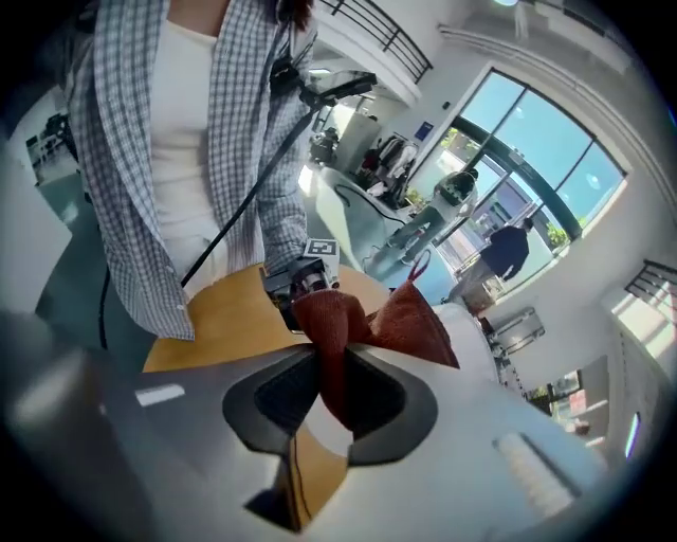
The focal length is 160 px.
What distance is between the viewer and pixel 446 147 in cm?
263.5

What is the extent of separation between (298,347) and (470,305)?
3.631 metres

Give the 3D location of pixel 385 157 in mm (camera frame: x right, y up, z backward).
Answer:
(1143, 2524, -3174)

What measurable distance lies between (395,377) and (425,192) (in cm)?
428.3

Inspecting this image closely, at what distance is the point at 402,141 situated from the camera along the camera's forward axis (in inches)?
114.43

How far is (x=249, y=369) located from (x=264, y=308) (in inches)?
15.34

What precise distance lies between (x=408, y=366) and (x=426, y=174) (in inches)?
170.64

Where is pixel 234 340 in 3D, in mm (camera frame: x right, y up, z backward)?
(-243, -176, -324)

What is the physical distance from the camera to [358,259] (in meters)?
1.990

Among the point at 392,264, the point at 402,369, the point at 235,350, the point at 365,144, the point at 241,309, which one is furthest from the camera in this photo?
the point at 365,144

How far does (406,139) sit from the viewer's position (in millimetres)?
2927

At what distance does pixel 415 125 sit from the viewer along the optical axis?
8.835ft

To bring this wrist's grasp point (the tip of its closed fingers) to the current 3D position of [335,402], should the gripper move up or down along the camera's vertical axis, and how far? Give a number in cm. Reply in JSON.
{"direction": "down", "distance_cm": 3.9}

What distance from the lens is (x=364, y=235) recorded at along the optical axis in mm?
2374

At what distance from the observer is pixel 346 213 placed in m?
2.566

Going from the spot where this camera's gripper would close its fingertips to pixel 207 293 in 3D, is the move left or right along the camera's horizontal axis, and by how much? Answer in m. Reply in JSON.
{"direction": "left", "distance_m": 0.335}

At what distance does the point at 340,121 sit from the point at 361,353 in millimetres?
5071

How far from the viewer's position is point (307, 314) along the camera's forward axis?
0.337ft

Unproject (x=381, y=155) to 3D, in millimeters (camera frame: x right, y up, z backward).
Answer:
(1061, 2612, -3220)

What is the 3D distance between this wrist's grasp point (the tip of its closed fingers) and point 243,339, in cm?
33.9

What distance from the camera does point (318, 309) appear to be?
10.2 cm

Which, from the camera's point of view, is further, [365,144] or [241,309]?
[365,144]

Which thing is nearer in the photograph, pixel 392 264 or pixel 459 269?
pixel 392 264

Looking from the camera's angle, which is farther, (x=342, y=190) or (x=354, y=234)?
(x=342, y=190)

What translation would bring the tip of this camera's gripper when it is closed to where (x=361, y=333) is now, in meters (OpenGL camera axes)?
(0.025, 0.005, -0.001)

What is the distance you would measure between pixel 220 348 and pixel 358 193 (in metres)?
3.582

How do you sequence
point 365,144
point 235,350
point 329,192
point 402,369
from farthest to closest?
point 365,144
point 329,192
point 235,350
point 402,369
